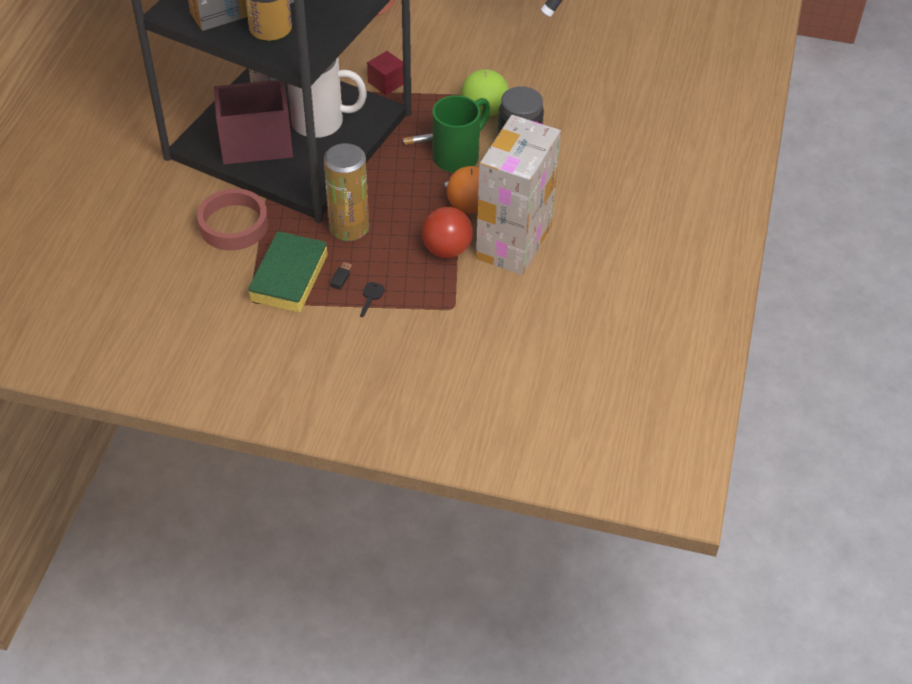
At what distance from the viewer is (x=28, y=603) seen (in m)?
2.360

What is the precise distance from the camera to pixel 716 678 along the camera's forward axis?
2.299 meters

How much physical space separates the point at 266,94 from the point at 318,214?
7.74 inches

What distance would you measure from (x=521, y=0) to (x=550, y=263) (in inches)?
22.04

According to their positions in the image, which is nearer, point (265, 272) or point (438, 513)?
point (265, 272)

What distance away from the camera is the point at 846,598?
239.6cm

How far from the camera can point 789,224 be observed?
9.716ft

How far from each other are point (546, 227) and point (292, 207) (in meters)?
0.346

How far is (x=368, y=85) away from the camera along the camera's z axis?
6.734ft

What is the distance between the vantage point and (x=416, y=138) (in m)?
1.965

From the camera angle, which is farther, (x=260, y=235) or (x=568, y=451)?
(x=260, y=235)

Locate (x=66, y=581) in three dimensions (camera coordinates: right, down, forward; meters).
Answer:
(-0.673, 0.414, 2.396)

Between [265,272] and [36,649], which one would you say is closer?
[265,272]

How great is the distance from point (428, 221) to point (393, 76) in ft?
1.073

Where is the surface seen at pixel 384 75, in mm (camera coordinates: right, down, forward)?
(-104, -385, 2008)

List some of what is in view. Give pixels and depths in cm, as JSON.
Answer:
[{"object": "battery", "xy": [417, 139], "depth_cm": 196.5}, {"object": "key", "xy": [371, 294], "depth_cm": 178.7}]

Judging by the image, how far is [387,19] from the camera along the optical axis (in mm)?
2150

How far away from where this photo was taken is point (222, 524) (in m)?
2.472
